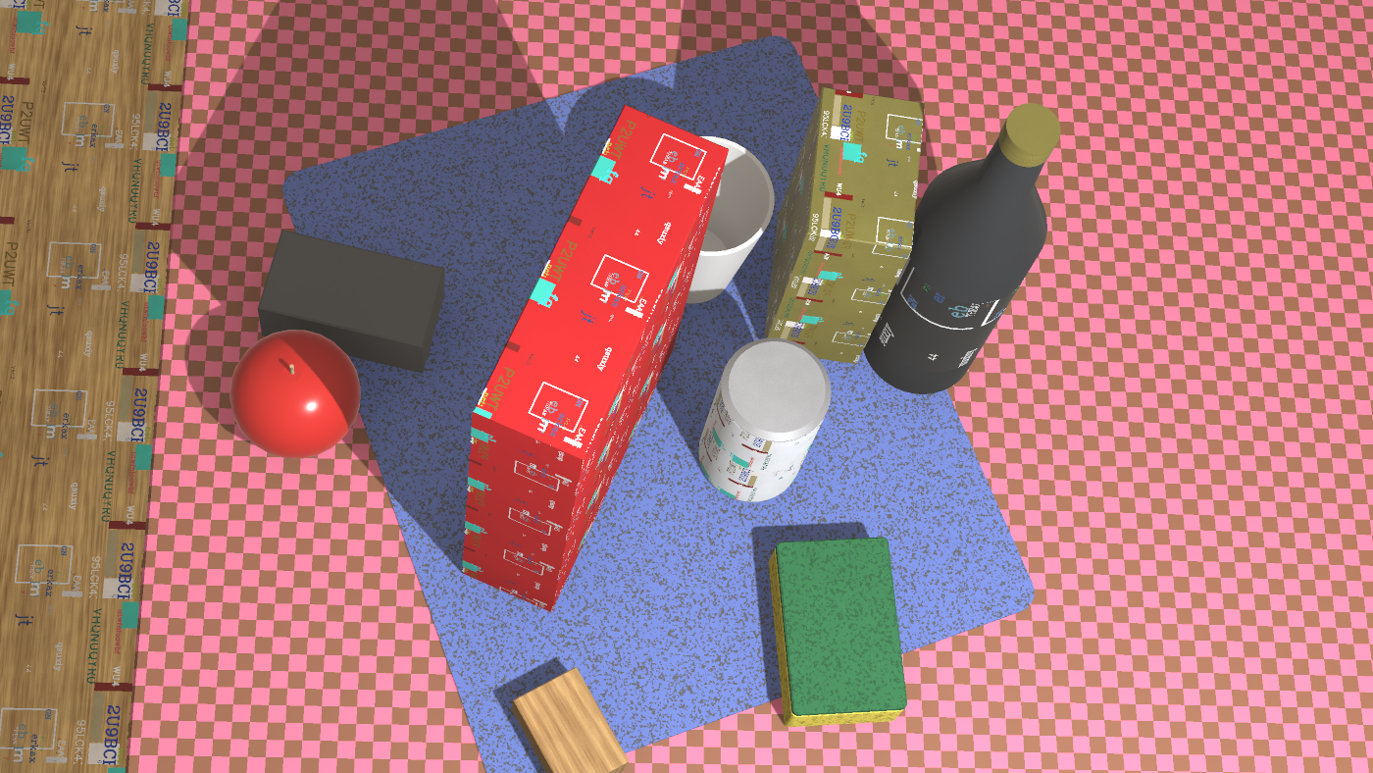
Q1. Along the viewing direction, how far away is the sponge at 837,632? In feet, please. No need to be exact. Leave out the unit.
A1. 5

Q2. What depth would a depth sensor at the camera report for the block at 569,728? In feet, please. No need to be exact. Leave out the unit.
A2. 4

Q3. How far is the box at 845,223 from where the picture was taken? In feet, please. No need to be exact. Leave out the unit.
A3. 4

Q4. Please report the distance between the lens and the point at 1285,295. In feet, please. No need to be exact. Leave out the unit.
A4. 5

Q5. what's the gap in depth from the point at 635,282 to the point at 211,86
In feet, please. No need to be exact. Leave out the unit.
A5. 1

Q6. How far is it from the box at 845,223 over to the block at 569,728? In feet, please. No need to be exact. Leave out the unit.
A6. 1

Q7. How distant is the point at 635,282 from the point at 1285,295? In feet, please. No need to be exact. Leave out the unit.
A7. 2

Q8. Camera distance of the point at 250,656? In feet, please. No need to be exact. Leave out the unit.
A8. 4

